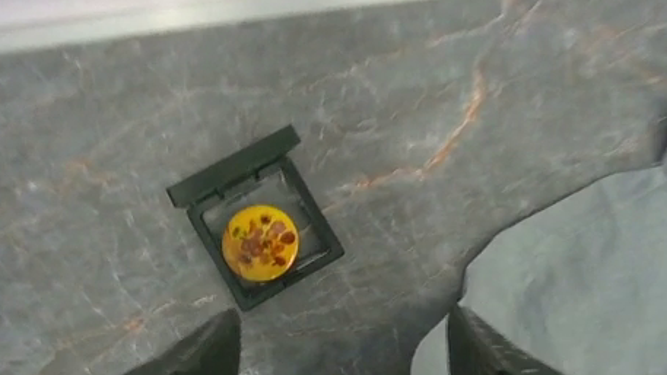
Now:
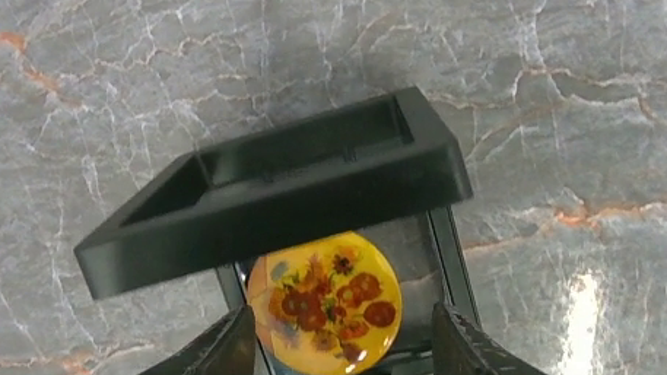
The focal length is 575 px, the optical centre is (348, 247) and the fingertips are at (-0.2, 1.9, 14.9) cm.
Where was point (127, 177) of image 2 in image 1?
[149, 215]
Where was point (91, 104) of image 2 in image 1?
[125, 183]
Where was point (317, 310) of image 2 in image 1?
[258, 244]
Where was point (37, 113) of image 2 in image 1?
[97, 194]
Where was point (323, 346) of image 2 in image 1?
[265, 262]
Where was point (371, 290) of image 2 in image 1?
[281, 228]
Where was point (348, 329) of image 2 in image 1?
[274, 249]
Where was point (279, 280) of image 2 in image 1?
[237, 236]
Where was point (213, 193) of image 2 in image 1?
[197, 204]
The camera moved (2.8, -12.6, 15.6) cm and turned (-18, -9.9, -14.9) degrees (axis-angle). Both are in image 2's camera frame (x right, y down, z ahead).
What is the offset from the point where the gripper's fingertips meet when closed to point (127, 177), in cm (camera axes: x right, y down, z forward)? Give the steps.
In image 1: (149, 215)
Lens distortion: small
Without the rotation = (149, 215) rotated by (18, 9.9, 14.9) degrees = (283, -9)
Parallax in y = -9 - 177 = -186 px
Pixels from centre = -9 - 247 = -256 px
Depth = (focal length · move down - pixels from centre · move ahead) / parallax = (575 · (-12.6) - (-256) · 15.6) / (-186) = (-7245 - (-3993.6)) / (-186) = -3251.4 / (-186) = 17.5 cm
Right of the camera = (x - centre x) · depth / focal length = (127 - 348) · 17.5 / 575 = -6.7 cm
Down from the camera = (y - centre y) · depth / focal length = (177 - 247) · 17.5 / 575 = -2.1 cm
Offset = (right, down, depth) - fingertips = (-6.7, -2.1, 17.5) - (-0.2, 1.9, 14.9) = (-6.5, -4.0, 2.6) cm
Between the fingers? no
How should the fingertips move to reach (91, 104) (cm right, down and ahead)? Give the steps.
In image 1: (125, 183)
Lens distortion: small
Without the rotation = (125, 183) rotated by (18, 9.9, 14.9) degrees = (265, -51)
Parallax in x = 265 - 91 = 174 px
Pixels from centre = 265 - 348 = -83 px
Depth = (focal length · move right - pixels from centre · move ahead) / parallax = (575 · 2.8 - (-83) · 15.6) / 174 = (1610 - (-1294.8)) / 174 = 2904.8 / 174 = 16.7 cm
Right of the camera = (x - centre x) · depth / focal length = (91 - 348) · 16.7 / 575 = -7.5 cm
Down from the camera = (y - centre y) · depth / focal length = (104 - 247) · 16.7 / 575 = -4.2 cm
Offset = (right, down, depth) - fingertips = (-7.5, -4.2, 16.7) - (-0.2, 1.9, 14.9) = (-7.3, -6.1, 1.8) cm
Between the fingers? no
